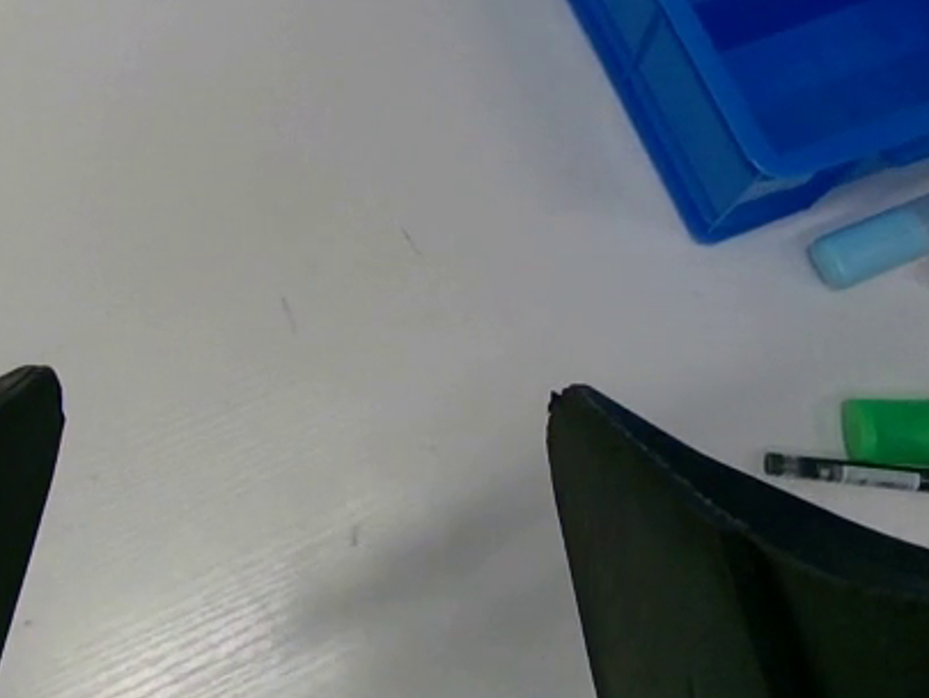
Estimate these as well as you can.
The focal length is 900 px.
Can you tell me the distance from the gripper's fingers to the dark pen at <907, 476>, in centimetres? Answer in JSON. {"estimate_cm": 32.2}
